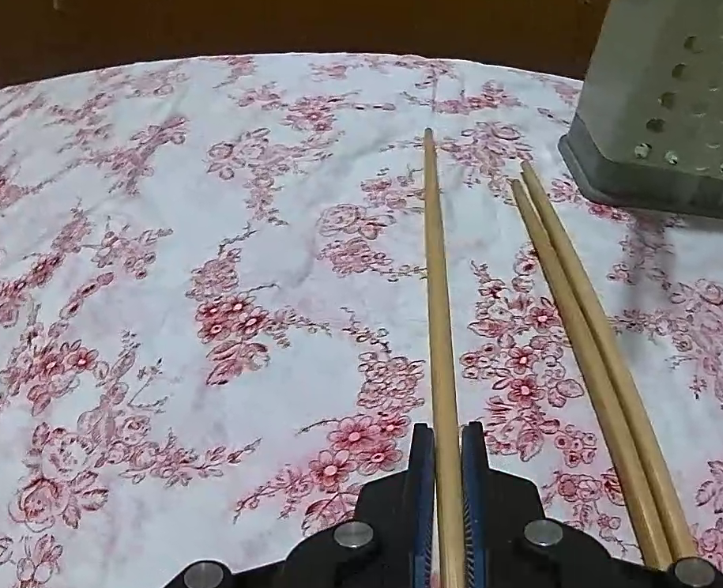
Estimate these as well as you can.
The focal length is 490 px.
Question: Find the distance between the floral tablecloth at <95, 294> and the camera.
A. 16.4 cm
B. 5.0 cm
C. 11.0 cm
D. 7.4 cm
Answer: A

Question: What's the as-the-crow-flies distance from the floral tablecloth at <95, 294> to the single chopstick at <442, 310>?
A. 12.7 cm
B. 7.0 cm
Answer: A

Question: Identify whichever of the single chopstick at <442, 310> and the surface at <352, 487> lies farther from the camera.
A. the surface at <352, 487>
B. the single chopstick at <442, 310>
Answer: B

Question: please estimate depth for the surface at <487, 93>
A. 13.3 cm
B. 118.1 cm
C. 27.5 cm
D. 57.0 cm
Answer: C

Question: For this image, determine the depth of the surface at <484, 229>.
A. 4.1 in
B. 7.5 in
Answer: B

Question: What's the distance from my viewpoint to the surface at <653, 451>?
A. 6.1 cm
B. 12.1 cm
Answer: B

